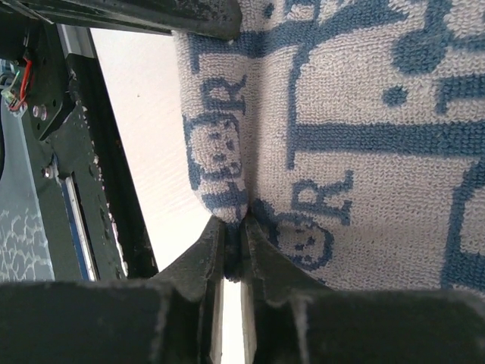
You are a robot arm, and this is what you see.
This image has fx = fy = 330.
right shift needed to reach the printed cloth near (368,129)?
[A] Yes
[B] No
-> [A] Yes
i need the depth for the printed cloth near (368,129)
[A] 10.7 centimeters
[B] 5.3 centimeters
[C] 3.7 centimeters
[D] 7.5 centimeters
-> [A] 10.7 centimeters
